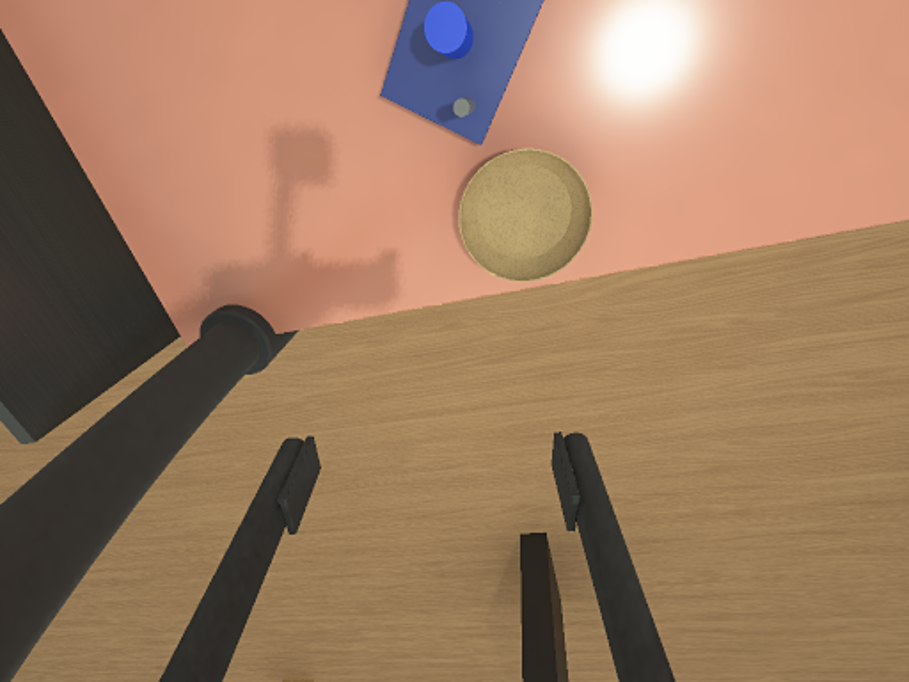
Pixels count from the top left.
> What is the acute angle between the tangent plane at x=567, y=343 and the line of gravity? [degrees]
90°
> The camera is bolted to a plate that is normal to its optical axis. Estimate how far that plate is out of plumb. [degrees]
60°
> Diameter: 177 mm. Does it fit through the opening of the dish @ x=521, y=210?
no
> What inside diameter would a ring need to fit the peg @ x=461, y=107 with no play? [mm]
12 mm
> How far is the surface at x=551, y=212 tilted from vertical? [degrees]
90°
